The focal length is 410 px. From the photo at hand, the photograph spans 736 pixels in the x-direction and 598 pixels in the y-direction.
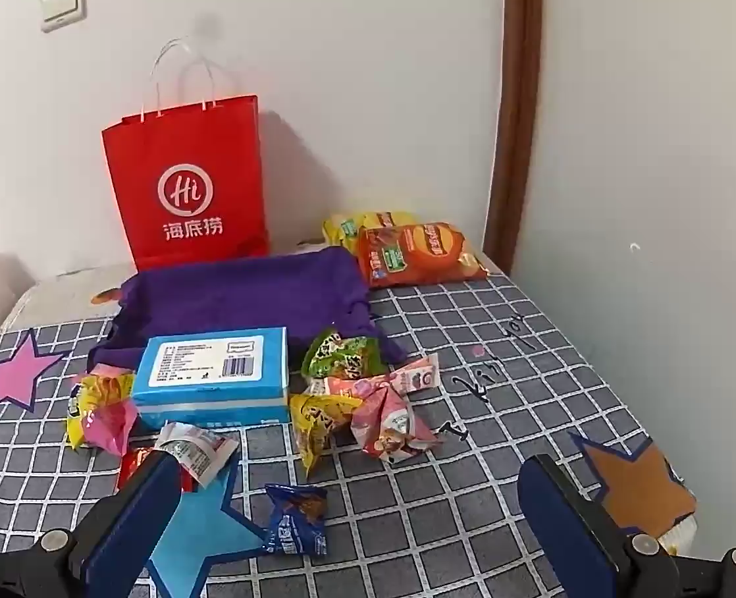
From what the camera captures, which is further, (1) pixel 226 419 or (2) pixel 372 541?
(1) pixel 226 419

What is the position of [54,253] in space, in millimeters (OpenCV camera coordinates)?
(-614, -108, 621)

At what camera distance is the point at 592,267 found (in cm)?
60.6

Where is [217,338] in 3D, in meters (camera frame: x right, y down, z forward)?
(-0.157, 0.039, 0.402)

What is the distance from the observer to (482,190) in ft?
2.663

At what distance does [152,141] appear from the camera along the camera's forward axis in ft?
1.590

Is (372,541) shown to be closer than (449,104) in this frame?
Yes

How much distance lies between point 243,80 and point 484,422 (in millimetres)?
618

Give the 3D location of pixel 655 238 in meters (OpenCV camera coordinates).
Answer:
(0.407, -0.096, 0.464)

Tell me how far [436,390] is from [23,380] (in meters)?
0.551

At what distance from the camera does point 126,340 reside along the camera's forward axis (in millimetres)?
454

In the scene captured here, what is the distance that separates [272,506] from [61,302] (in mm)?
555

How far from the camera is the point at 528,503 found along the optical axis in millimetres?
98

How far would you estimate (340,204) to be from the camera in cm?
75.2

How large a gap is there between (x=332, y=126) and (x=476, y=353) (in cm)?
45.8

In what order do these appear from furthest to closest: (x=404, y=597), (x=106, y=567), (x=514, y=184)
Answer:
(x=514, y=184)
(x=404, y=597)
(x=106, y=567)

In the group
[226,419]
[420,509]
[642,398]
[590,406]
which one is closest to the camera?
[420,509]

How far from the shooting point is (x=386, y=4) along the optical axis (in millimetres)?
561

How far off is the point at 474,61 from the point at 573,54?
0.192 m

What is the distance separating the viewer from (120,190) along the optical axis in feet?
1.680

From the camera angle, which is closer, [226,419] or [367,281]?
[226,419]

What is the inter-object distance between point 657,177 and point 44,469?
83.4cm

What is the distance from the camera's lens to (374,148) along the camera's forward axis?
71.0 cm
